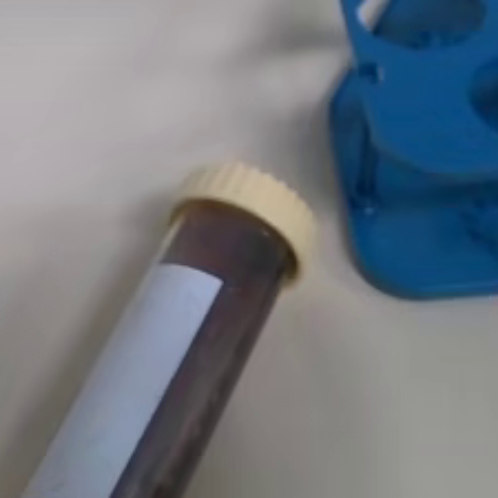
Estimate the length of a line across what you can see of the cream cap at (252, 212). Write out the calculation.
True size: about 3.2 cm
Opposite edges: (189, 179), (316, 246)
Size in the image = sqrt((316 - 189)^2 + (246 - 179)^2) = 144 px
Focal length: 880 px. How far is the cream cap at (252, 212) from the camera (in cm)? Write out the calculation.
Depth = focal length * true size / size in the image = 880 * 3.2 / 144 = 19.6 cm
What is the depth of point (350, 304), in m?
0.204
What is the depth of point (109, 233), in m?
0.224
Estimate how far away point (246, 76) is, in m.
0.252
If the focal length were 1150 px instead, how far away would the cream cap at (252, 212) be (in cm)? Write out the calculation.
Depth = focal length * true size / size in the image = 1150 * 3.2 / 144 = 25.6 cm
